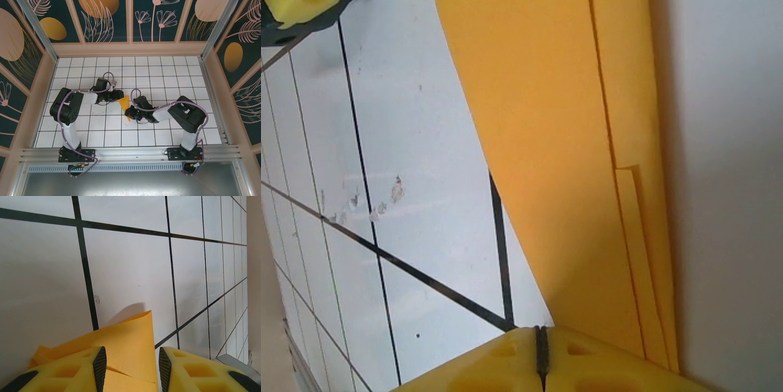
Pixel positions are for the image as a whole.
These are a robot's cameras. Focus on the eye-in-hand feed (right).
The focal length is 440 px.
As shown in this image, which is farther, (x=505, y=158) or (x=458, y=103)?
(x=458, y=103)

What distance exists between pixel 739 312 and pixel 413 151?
10.7 cm

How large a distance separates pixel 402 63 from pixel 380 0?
2.3 cm

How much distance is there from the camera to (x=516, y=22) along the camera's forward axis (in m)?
0.07

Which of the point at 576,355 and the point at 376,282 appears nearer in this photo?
the point at 576,355

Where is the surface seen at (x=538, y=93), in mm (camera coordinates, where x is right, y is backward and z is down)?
(3, -76, -18)

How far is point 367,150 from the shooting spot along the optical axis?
0.18m

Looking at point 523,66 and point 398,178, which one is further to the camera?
point 398,178

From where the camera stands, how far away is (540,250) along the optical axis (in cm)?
8.8

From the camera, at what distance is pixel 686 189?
0.06 meters

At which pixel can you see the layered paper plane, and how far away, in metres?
(547, 122), 0.076 metres

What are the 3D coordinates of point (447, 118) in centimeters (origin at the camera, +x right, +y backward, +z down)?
(-2.0, -11.7, -2.1)

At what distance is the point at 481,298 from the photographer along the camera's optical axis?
12.3 centimetres

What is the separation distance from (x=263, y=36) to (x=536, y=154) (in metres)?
0.09

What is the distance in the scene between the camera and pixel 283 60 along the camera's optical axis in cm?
26.9

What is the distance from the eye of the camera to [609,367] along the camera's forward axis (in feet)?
0.24

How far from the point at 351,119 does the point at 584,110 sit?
0.14 meters

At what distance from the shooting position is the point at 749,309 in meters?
0.06
